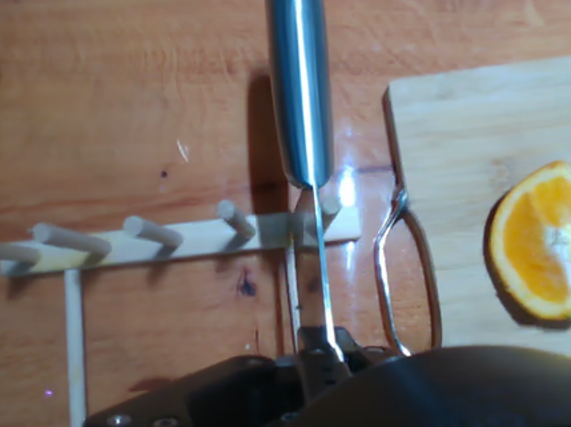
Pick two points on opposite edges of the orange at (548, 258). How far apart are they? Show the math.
Actual span ≈ 7.2 cm
Edge pixels: (530, 174), (562, 318)
Span in pixels = sqrt((562 - 530)^2 + (318 - 174)^2) = 148 px
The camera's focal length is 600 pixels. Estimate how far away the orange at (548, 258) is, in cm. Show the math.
Distance = focal length * actual span / span in pixels = 600 * 7.2 / 148 = 29.2 cm
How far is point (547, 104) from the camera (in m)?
0.34
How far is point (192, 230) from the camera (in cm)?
34.6
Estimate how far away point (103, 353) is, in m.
0.36
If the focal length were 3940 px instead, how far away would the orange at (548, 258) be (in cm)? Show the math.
Distance = focal length * actual span / span in pixels = 3940 * 7.2 / 148 = 191.7 cm
